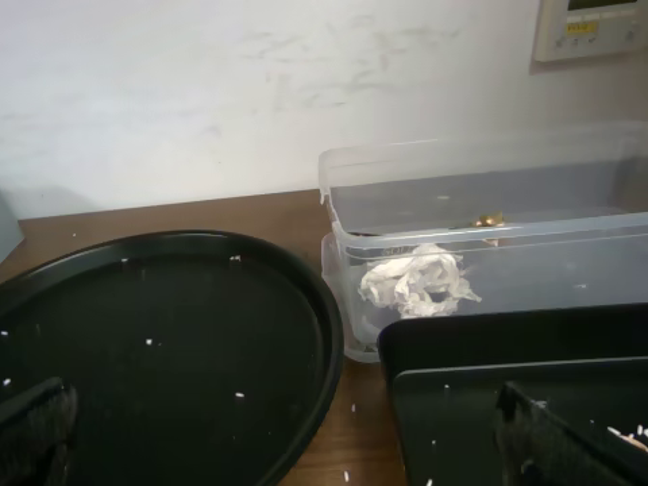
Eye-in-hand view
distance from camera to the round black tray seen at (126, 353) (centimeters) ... 34.7
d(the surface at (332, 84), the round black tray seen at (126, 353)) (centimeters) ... 40.2
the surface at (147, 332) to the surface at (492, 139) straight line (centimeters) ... 38.0
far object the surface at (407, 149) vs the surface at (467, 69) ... surface at (467, 69)
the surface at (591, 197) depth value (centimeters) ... 49.8
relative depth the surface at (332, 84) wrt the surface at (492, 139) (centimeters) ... 10.2
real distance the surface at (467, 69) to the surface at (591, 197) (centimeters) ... 21.1
